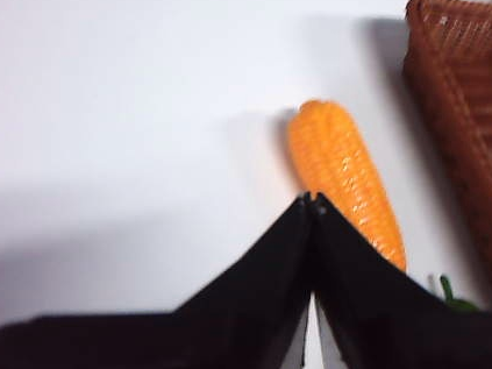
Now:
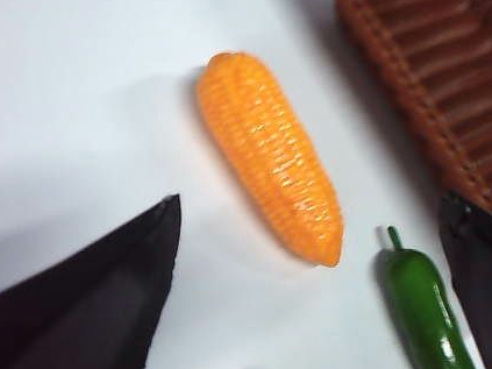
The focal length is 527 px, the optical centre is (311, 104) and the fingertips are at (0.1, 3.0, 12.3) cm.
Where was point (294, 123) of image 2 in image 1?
[372, 169]
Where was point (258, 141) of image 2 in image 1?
[342, 181]
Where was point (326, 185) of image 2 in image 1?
[395, 228]
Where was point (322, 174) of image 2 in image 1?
[393, 217]
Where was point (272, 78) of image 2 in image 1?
[355, 126]
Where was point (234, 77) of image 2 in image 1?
[325, 122]
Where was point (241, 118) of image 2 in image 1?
[329, 158]
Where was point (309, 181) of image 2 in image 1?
[382, 221]
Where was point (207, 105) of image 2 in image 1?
[298, 143]
